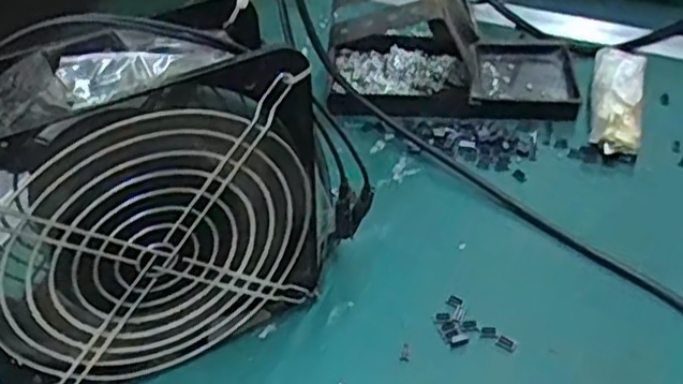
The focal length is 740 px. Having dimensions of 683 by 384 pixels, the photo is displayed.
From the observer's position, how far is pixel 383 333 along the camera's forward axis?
358 mm

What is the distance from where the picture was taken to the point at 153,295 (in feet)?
1.008

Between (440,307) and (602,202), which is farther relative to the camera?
(602,202)

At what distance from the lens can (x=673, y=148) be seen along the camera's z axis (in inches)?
18.05

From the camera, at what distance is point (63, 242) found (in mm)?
266

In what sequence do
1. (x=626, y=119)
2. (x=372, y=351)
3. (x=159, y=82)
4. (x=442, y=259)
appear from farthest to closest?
(x=626, y=119) → (x=442, y=259) → (x=372, y=351) → (x=159, y=82)

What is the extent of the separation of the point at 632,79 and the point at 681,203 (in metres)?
0.088

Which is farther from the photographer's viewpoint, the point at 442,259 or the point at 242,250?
the point at 442,259

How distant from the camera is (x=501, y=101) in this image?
0.473 m

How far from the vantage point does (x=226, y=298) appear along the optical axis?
1.083 ft

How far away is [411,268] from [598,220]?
0.345ft

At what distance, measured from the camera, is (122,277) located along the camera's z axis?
292 millimetres

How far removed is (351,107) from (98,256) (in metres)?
0.234

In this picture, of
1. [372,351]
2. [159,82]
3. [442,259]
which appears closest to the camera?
[159,82]

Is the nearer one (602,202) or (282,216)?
(282,216)

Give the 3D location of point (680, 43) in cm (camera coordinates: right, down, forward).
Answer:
(23.5, -10.3, 52.9)

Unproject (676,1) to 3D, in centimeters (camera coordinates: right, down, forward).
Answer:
(24.6, -14.0, 56.1)

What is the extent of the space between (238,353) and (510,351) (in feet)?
0.421

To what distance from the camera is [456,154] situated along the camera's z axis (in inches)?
17.63

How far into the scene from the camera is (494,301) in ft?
1.203

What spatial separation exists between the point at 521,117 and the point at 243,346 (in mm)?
234

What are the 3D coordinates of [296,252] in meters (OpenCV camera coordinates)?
(-0.021, 0.028, 0.343)

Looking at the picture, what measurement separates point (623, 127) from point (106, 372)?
0.319 m
